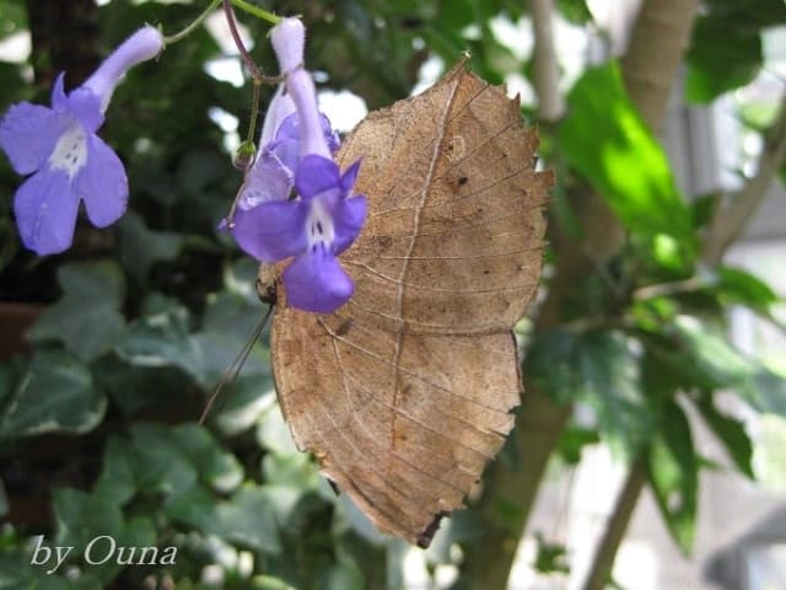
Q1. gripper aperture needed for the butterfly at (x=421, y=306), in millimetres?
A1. 33 millimetres

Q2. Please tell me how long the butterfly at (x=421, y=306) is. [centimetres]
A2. 6 centimetres

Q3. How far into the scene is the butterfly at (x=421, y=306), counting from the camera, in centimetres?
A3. 19 centimetres

